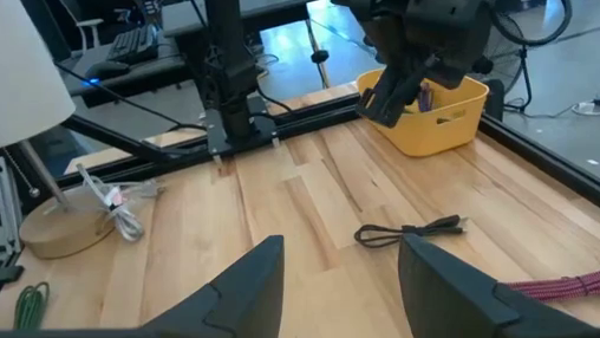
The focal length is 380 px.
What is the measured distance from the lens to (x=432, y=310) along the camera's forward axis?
3.25 inches

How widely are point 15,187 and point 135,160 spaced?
179 millimetres

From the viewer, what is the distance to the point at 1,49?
0.423m

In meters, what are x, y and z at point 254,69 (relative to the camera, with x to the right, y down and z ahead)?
(-0.074, -0.164, 0.641)

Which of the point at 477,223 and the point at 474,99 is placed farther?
the point at 474,99

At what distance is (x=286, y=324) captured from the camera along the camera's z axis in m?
0.370

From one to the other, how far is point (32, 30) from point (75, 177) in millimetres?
304

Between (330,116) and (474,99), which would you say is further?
(330,116)

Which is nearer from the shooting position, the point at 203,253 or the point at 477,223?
the point at 477,223

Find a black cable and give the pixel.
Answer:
(406, 229)

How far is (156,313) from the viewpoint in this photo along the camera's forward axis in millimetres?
413

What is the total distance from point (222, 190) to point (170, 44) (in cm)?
79.8

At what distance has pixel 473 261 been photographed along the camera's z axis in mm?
391

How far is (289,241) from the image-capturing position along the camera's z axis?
1.547ft

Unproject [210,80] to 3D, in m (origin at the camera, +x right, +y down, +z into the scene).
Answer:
(-0.143, -0.141, 0.626)

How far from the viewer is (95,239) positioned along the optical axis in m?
0.542

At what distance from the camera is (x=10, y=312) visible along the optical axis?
460mm

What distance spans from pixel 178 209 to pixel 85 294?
167 millimetres
